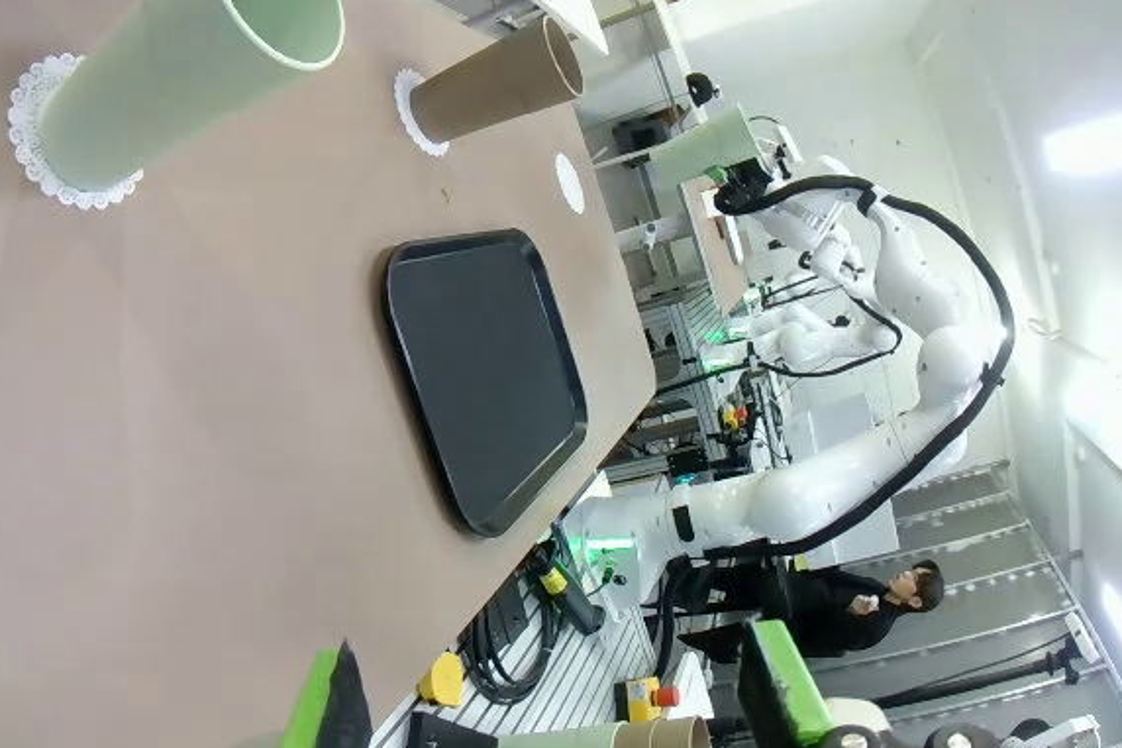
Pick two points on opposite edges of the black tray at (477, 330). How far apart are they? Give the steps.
Physical size ≈ 26.3 cm
Edge pixels: (448, 239), (531, 501)
Size in pixels = √((531 - 448)² + (501 - 239)²) = 275 px
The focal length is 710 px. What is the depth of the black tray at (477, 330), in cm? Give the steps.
Distance = focal length · physical size / size in pixels = 710 · 26.3 / 275 = 67.9 cm
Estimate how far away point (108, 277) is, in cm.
31.8
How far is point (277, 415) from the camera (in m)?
0.420
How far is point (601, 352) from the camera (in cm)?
100.3
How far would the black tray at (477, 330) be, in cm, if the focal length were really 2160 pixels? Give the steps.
Distance = focal length · physical size / size in pixels = 2160 · 26.3 / 275 = 206.6 cm
